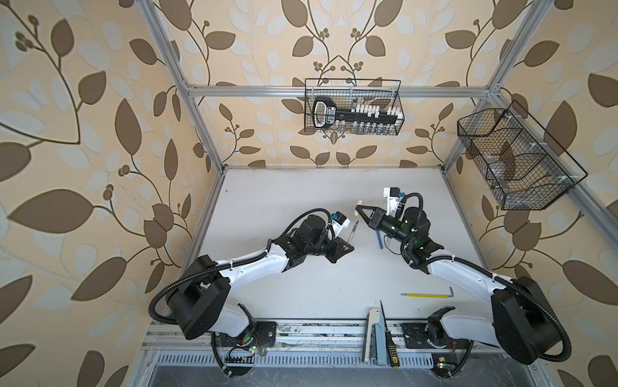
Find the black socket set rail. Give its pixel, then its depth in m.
(362, 118), 0.835 m
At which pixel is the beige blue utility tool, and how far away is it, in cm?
(373, 322), 74.9 cm
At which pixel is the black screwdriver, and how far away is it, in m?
(393, 357), 0.690 m
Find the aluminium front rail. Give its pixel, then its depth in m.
(241, 346), 0.666 m
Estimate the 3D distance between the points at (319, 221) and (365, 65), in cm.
60.8
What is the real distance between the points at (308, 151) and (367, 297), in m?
0.711
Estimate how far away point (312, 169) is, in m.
1.235
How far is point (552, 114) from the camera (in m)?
0.697
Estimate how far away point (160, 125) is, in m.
0.819
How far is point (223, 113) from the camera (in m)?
1.027
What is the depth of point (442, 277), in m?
0.577
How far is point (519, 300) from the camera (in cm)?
41.8
